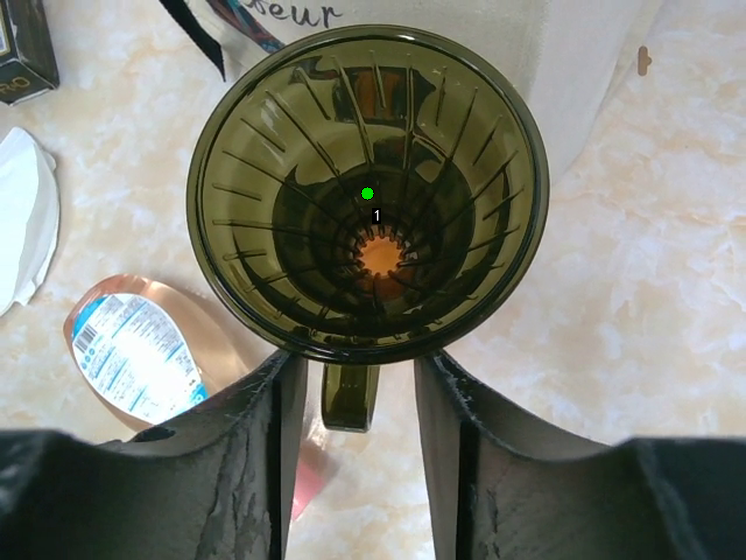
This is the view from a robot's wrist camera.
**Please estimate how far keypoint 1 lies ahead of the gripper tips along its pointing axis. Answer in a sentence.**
It's 67 millimetres.

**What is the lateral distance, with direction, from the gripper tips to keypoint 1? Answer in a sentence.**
My estimate is 2 millimetres right.

